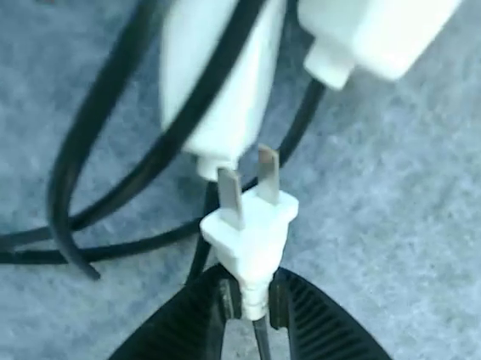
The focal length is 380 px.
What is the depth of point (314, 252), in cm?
12.8
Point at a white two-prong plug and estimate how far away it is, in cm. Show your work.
Location: (246, 231)
Edge pixels: (205, 217), (285, 241)
Span in pixels = √((285 - 205)² + (241 - 217)²) = 84 px
Physical span ≈ 2.3 cm
Depth = focal length · physical span / span in pixels = 380 · 2.3 / 84 = 10.4 cm
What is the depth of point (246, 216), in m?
0.104
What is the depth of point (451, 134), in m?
0.113
